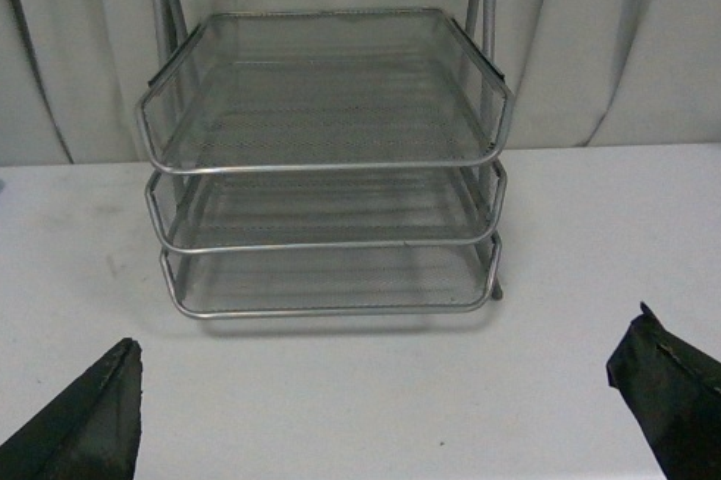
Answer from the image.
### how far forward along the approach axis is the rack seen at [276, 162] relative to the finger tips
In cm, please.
about 27.7 centimetres

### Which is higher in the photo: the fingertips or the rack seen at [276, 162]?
the rack seen at [276, 162]

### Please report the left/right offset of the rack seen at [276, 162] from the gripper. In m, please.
0.030 metres left

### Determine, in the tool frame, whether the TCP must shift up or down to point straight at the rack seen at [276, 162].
down

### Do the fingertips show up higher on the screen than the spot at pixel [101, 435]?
yes

